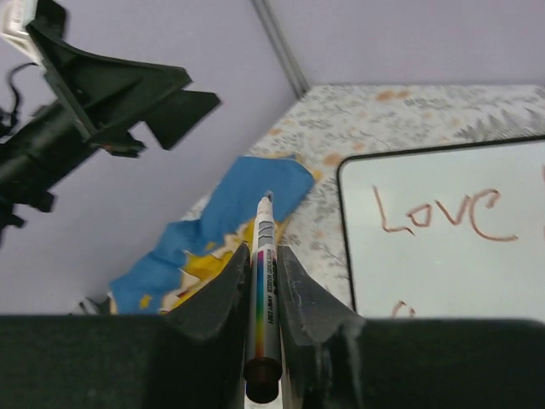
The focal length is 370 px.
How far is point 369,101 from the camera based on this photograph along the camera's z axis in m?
0.79

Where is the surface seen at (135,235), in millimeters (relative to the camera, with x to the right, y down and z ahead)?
(-295, 67, 788)

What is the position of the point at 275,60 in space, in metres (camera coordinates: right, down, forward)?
(0.007, -0.362, 0.932)

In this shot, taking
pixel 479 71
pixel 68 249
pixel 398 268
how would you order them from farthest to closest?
1. pixel 68 249
2. pixel 479 71
3. pixel 398 268

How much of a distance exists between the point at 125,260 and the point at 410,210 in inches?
25.08

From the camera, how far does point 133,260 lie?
0.80 m

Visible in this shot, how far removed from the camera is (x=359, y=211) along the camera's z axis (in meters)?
0.37

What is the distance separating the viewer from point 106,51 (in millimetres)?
669

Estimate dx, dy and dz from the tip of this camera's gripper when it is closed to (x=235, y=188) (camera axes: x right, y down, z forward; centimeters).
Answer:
(-7.3, -5.2, 60.2)

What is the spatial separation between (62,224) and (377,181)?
0.60 m

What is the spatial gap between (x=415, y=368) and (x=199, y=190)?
2.819ft

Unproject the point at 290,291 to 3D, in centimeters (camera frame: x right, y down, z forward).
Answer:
(0.5, 2.3, 9.5)

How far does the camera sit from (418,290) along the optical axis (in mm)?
356

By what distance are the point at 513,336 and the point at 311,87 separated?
1.00m

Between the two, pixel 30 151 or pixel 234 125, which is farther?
pixel 234 125

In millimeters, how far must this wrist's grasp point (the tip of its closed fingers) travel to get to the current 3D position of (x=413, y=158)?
230

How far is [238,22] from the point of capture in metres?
0.84

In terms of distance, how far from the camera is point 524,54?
0.59m

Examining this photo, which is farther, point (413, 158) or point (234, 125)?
point (234, 125)

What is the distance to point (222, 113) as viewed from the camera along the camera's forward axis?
2.834 ft

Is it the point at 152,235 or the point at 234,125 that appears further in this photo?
the point at 234,125

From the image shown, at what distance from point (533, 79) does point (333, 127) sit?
351 millimetres

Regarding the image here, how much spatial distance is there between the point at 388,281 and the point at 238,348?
32.2cm

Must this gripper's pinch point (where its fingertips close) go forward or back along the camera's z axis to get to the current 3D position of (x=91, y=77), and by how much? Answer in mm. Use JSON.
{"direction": "forward", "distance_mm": 123}

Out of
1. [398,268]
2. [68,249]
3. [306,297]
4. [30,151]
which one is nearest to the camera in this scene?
[306,297]

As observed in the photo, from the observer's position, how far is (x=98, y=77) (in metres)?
0.27

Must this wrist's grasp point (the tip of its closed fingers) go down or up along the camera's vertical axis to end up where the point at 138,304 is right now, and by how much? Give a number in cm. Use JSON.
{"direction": "down", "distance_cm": 15.1}
